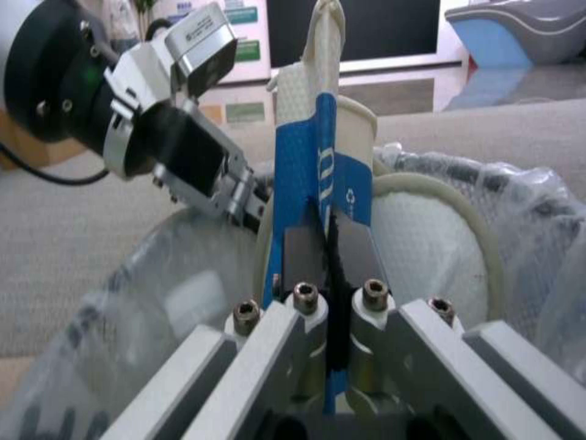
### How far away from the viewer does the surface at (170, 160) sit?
~5.9in

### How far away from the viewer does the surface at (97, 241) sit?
~42.2in

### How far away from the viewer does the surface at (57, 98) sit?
~5.8in

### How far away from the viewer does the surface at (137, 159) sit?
~6.2in

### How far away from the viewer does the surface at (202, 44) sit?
~6.8in

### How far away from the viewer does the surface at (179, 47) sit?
~6.7in

